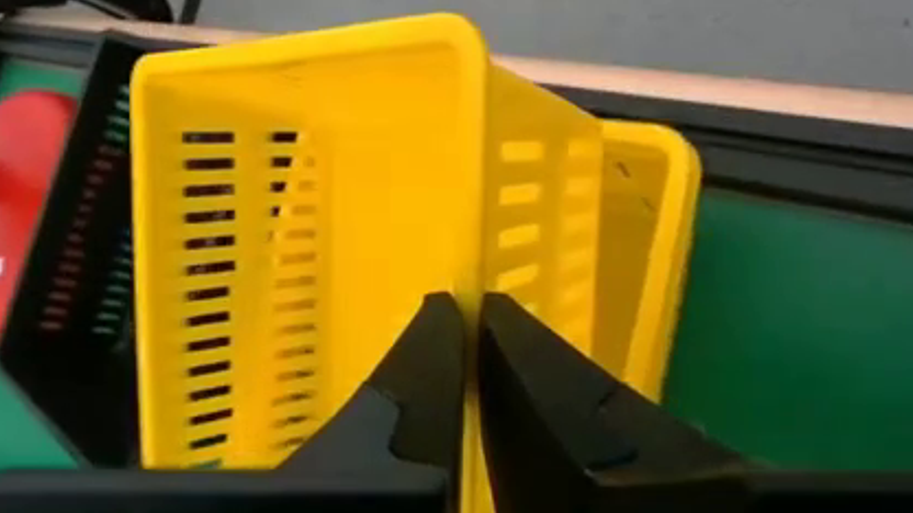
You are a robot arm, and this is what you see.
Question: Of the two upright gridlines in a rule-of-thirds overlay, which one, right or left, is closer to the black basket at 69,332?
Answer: left

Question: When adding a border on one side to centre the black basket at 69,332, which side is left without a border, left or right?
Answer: right

